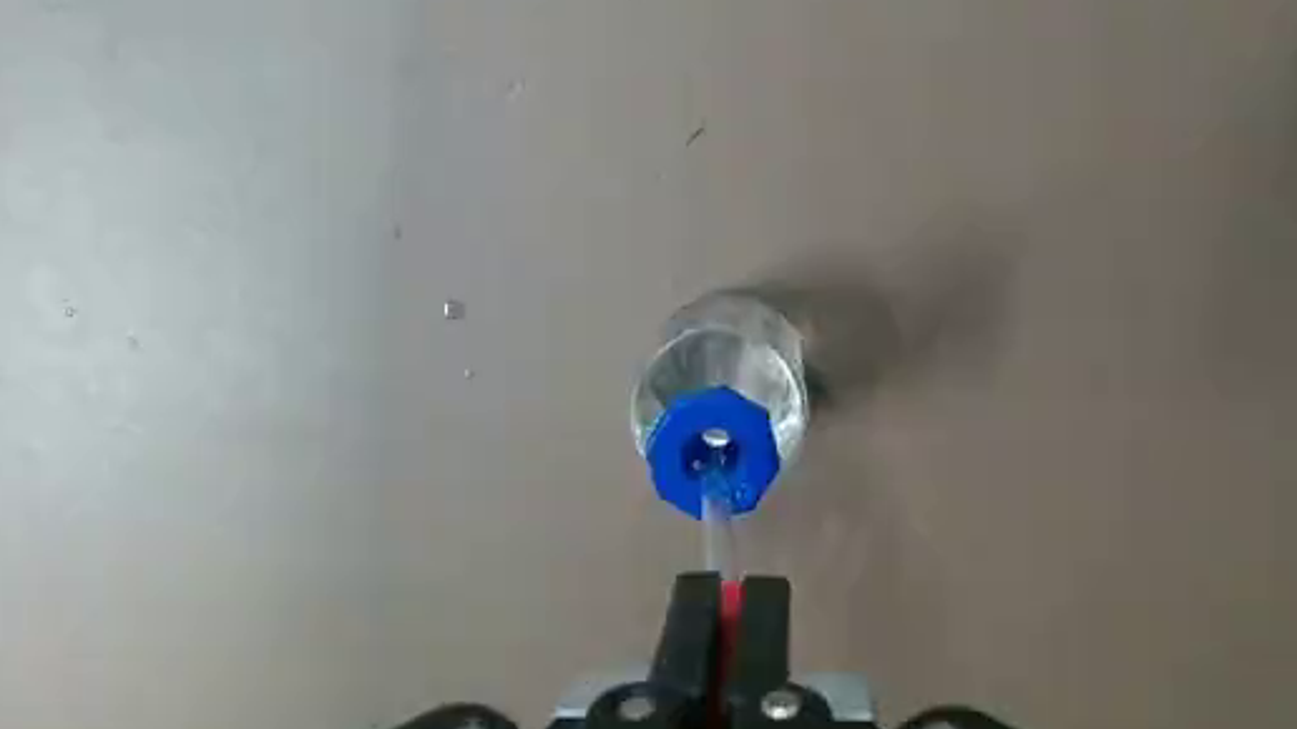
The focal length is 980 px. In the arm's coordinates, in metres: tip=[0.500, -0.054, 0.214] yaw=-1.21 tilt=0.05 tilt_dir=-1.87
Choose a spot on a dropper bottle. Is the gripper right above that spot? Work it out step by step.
Dropper bottle: at (717, 393)
Where the gripper would land: (744, 429)
Gap right in the image ≈ -0.007 m
Gap up in the image ≈ 0.009 m
Image right, in the arm's axes = (cos(yaw), sin(yaw)) = (cos(-1.21), sin(-1.21)) = (0.353, -0.936)
Image up, in the arm's axes = (-sin(yaw), cos(yaw)) = (0.936, 0.353)
Move = gap right * image right + gap up * image up = -0.007 * (0.353, -0.936) + 0.009 * (0.936, 0.353) = (0.006, 0.010) m
Target = tip + move = (0.500, -0.054) + (0.006, 0.010) = (0.506, -0.044) m
Distance to move = sqrt(0.006^2 + 0.010^2) = 0.012 m
Lined up (within 0.02 m)? 0.012 < 0.02, so yes
